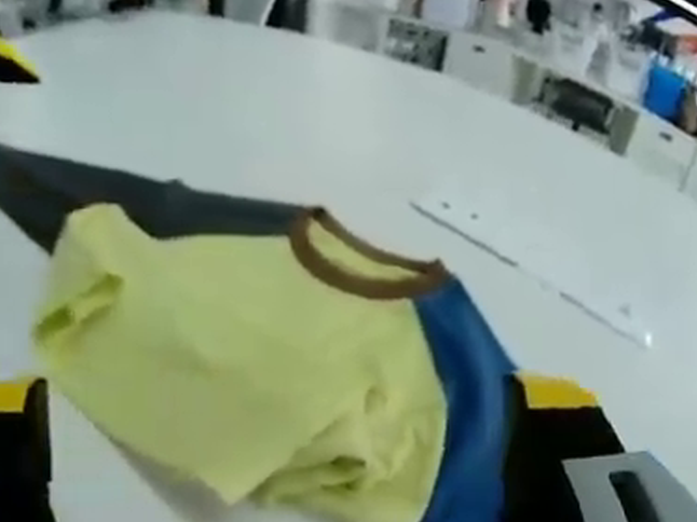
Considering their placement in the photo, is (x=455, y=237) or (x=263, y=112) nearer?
(x=455, y=237)

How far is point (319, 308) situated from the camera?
0.282 m

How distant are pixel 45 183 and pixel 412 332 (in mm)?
389

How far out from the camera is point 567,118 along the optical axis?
8.593ft

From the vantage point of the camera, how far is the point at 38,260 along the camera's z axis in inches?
9.92

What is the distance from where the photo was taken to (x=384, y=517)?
173mm

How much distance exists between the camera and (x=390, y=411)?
0.744ft

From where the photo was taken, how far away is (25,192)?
0.306m

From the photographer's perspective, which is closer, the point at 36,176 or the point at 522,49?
the point at 36,176

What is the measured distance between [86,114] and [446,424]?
59.7 cm

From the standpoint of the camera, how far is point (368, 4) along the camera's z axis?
2242 mm

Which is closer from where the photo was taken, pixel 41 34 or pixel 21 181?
pixel 21 181

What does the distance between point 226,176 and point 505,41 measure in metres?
2.250

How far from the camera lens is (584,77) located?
5.542ft

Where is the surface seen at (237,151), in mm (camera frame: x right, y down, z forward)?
(-129, -128, 438)

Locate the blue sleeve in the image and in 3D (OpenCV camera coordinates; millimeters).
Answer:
(468, 452), at (75, 114, 210)

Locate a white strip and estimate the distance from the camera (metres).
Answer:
[533, 269], 0.365 metres

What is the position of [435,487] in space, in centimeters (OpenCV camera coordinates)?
(5.2, 12.5, 18.9)

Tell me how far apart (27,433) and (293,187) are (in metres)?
0.358
